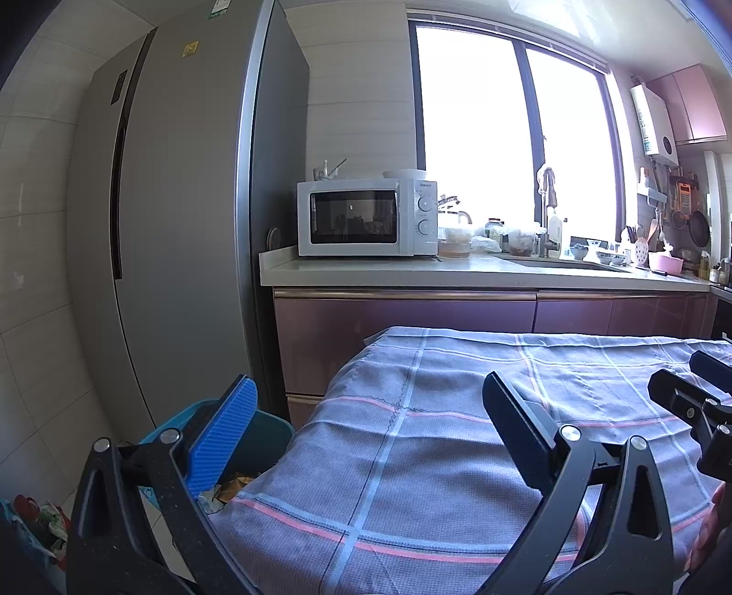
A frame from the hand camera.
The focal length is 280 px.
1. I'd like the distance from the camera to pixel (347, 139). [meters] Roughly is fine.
About 1.13 m.
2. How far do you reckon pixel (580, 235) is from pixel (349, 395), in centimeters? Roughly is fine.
About 165 cm.
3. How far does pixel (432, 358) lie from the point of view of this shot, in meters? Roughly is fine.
About 0.39 m.
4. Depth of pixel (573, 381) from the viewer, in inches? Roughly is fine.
About 12 in.
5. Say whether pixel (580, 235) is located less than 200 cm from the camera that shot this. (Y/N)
Y.
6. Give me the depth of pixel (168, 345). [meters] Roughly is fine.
About 0.67 m.
